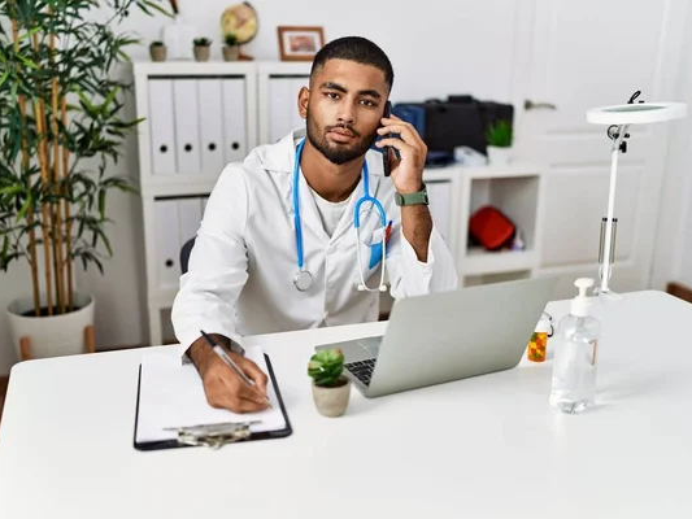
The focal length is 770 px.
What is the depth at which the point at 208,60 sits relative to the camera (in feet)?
9.42

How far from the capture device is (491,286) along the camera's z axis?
122 centimetres

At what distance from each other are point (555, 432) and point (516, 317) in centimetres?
21

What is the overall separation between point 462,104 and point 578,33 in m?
0.74

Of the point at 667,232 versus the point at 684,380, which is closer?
the point at 684,380

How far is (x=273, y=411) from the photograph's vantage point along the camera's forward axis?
1186mm

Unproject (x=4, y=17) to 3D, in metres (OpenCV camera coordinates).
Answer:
(-1.19, -0.84, 2.69)

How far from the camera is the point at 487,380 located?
134 cm

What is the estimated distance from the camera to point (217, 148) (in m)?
2.88

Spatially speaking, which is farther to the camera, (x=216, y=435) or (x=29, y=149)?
(x=29, y=149)

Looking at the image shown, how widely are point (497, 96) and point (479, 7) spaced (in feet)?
1.36

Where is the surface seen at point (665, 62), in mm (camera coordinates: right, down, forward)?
(1541, -949, 3740)

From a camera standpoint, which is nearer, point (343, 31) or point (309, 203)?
point (309, 203)

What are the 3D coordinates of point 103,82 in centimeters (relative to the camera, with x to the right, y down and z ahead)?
(-83, -61, 266)

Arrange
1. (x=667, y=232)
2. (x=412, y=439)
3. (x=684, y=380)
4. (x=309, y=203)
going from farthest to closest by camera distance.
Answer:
(x=667, y=232) > (x=309, y=203) > (x=684, y=380) > (x=412, y=439)

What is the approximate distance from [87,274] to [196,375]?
2.01 meters

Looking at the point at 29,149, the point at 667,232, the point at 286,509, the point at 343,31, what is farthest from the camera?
the point at 667,232

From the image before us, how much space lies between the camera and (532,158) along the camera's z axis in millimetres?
3647

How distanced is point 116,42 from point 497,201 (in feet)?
6.10

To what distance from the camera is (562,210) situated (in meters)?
3.75

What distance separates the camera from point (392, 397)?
1.27 meters

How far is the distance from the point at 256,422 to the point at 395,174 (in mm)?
694

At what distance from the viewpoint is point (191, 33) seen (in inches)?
114
